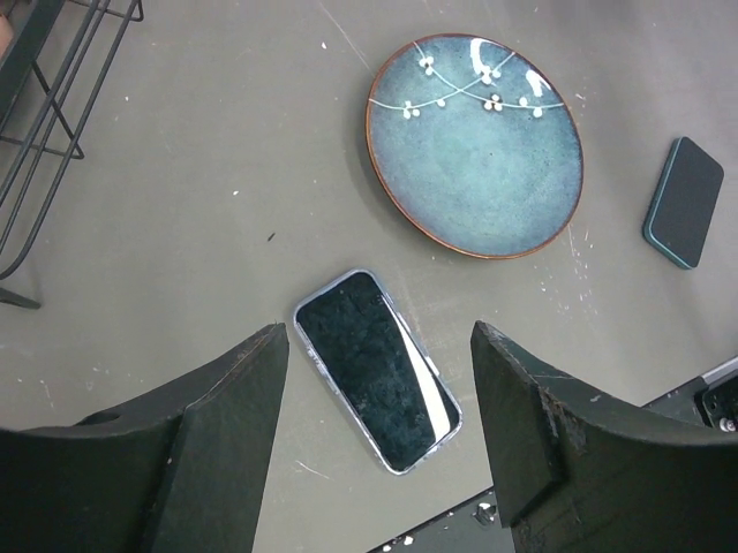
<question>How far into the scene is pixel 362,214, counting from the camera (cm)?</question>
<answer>38.0</answer>
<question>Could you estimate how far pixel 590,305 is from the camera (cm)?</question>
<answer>43.1</answer>
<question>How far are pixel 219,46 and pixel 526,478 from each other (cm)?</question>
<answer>39.8</answer>
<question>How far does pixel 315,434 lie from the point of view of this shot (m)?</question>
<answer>0.335</answer>
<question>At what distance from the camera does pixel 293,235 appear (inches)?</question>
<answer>14.1</answer>
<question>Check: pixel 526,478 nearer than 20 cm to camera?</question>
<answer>yes</answer>
